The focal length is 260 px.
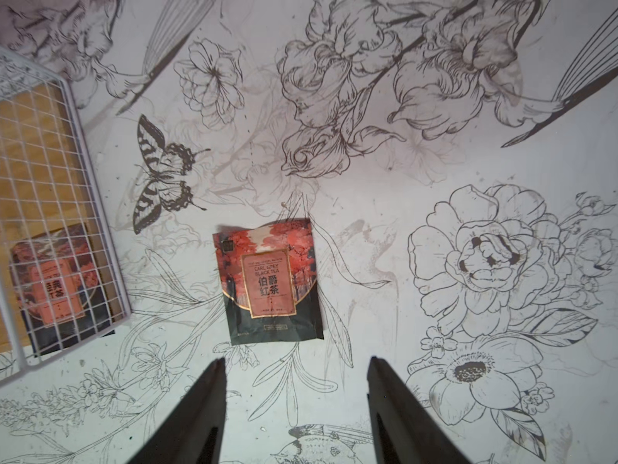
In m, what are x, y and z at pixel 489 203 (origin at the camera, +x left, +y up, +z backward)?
(-0.131, 0.019, -0.197)

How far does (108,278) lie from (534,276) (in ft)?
1.09

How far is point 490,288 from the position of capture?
0.661 ft

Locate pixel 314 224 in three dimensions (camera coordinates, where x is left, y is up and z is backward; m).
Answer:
(-0.004, 0.005, -0.206)

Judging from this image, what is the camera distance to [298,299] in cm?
20.6

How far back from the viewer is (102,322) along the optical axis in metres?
0.20

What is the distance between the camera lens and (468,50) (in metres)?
0.19

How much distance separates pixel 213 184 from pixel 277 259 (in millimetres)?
78

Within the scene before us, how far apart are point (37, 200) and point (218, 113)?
138mm

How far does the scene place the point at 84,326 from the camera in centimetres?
20.8

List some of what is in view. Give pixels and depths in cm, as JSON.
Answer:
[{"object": "tea bag", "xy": [267, 282], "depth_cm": 20.7}, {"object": "desk", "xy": [414, 168], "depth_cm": 19.8}]

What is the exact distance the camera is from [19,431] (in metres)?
0.24

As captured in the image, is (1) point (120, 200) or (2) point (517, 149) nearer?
(2) point (517, 149)

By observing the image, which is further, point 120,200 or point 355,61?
point 120,200

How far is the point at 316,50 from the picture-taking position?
0.20 m

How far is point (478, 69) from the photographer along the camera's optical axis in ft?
0.62

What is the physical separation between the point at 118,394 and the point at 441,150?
335 millimetres
